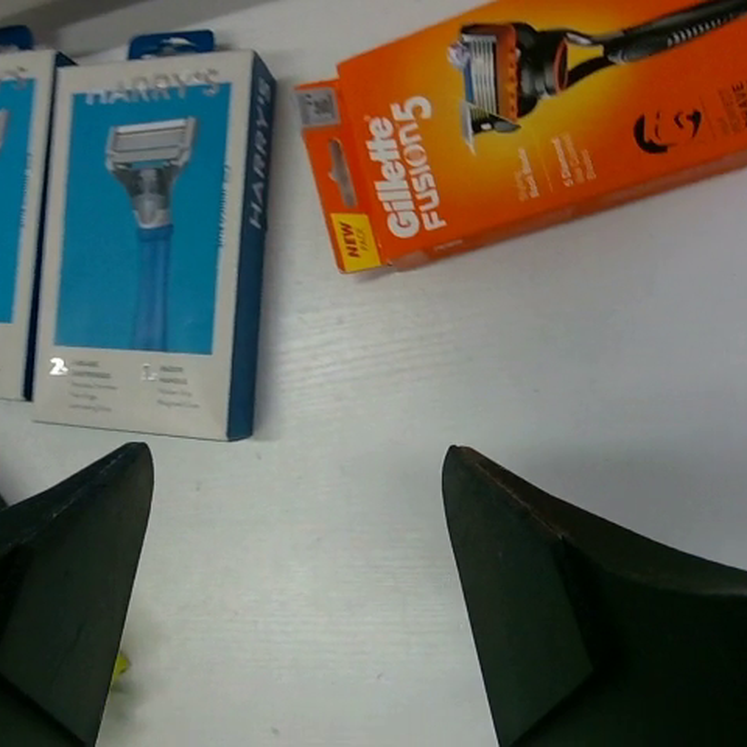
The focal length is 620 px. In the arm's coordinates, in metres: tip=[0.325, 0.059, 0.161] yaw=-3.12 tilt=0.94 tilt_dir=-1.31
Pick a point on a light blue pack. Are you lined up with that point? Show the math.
Light blue pack: pixel (161, 148)
Spot straight below the gripper: (389, 420)
Offset right in the image ≈ -0.108 m
Offset up in the image ≈ 0.134 m
Image right, in the arm's axes = (cos(yaw), sin(yaw)) = (cos(-3.12), sin(-3.12)) = (-1.000, -0.022)
Image up, in the arm's axes = (-sin(yaw), cos(yaw)) = (0.022, -1.000)
Move = offset right · image right + offset up · image up = -0.108 · (-1.000, -0.022) + 0.134 · (0.022, -1.000) = (0.111, -0.132) m
New position = tip + move = (0.325, 0.059) + (0.111, -0.132) = (0.436, -0.073) m
Length of the move = √(0.111² + (-0.132)²) = 0.172 m
Lined up (within 0.02 m)? 0.172 ≥ 0.02, so no
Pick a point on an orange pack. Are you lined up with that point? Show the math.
Orange pack: pixel (515, 117)
Spot straight below the gripper: (389, 420)
Offset right in the image ≈ 0.059 m
Offset up in the image ≈ 0.134 m
Image right, in the arm's axes = (cos(yaw), sin(yaw)) = (cos(-3.12), sin(-3.12)) = (-1.000, -0.022)
Image up, in the arm's axes = (-sin(yaw), cos(yaw)) = (0.022, -1.000)
Move = offset right · image right + offset up · image up = 0.059 · (-1.000, -0.022) + 0.134 · (0.022, -1.000) = (-0.056, -0.135) m
New position = tip + move = (0.325, 0.059) + (-0.056, -0.135) = (0.269, -0.076) m
Length of the move = √((-0.056)² + (-0.135)²) = 0.146 m
Lined up (within 0.02 m)? 0.146 ≥ 0.02, so no
